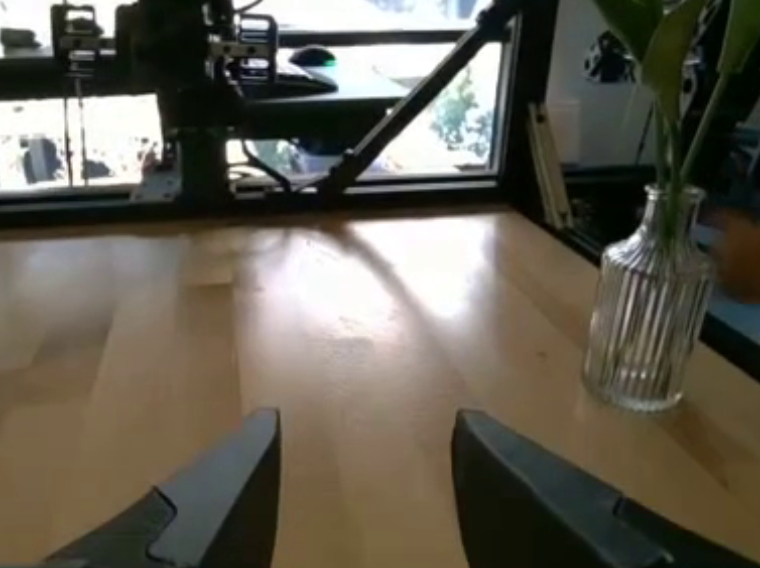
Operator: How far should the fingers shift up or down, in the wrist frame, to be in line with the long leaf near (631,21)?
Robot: 0.079 m up.
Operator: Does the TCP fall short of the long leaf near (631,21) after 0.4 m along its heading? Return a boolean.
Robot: False
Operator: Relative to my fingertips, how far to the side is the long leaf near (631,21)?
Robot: 0.116 m right.
